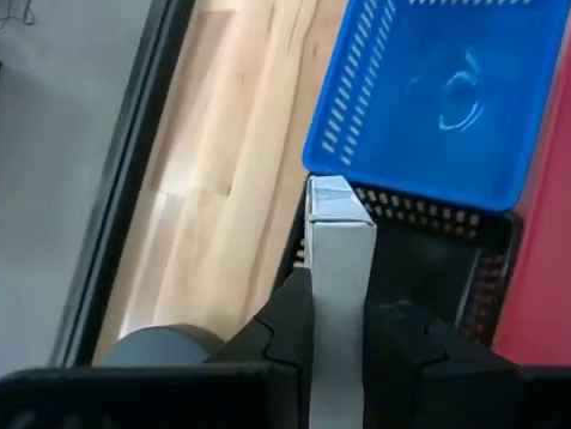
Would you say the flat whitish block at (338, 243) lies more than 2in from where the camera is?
Yes
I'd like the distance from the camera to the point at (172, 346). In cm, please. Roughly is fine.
I'd estimate 26cm.
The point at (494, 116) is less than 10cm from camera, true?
No
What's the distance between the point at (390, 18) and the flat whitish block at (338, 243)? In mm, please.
Roughly 245mm in a straight line.
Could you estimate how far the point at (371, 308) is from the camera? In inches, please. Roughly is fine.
I'd estimate 3in.
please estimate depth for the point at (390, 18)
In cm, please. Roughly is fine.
Close to 27cm.
